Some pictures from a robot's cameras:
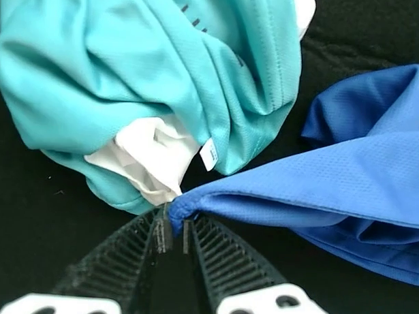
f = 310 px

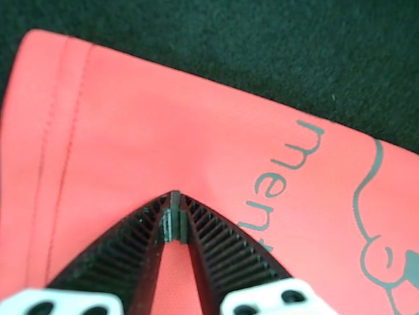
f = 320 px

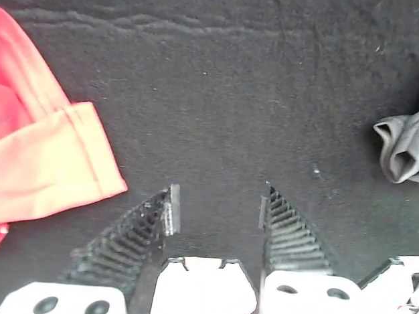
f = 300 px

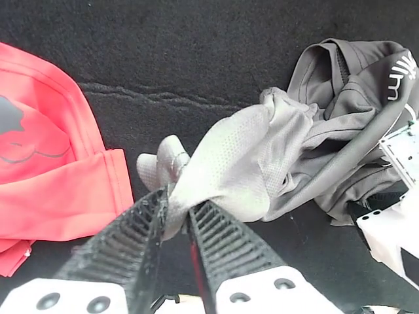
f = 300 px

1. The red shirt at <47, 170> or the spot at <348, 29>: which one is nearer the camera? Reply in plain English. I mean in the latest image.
The red shirt at <47, 170>, I think.
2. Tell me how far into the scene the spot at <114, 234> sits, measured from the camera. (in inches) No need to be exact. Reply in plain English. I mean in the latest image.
It's 4 in away.
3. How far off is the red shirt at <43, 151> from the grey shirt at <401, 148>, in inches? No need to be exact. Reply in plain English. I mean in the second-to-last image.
Estimated: 10 in.
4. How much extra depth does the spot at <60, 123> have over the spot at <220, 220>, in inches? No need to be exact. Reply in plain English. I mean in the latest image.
Close to 6 in.
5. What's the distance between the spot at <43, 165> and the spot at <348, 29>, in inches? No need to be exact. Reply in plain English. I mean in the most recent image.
It's about 12 in.
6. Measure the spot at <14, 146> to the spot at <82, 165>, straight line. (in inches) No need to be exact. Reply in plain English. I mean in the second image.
Looks like 1 in.
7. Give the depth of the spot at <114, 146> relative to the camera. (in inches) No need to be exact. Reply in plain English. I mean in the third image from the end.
It's about 5 in away.
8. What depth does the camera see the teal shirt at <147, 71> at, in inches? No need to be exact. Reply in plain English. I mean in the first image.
Its depth is about 6 in.
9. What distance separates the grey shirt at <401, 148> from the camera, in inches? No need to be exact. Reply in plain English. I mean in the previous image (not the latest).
I'd say 9 in.
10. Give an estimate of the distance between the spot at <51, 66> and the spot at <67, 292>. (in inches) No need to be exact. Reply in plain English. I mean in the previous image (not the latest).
8 in or so.
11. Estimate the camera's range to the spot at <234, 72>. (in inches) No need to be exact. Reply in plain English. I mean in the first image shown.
It's about 6 in away.
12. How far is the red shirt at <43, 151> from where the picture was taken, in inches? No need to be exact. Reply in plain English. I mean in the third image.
8 in or so.
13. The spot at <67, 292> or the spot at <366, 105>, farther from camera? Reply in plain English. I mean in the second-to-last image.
Farther: the spot at <366, 105>
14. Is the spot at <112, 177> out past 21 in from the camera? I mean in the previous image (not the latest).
no
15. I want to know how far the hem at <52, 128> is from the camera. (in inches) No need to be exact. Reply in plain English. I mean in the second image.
Maybe 5 in.
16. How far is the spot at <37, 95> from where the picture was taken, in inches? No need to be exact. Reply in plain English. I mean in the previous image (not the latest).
Maybe 8 in.
